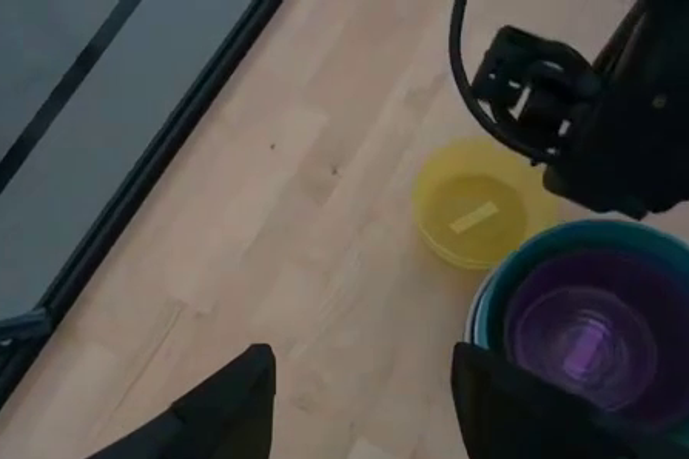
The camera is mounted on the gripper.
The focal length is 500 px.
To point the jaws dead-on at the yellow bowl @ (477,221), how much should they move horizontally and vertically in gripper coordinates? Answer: 13.0 centimeters right, 4.8 centimeters down.
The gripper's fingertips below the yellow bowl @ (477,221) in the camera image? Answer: Yes.
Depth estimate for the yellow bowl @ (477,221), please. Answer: 45.7 centimeters.
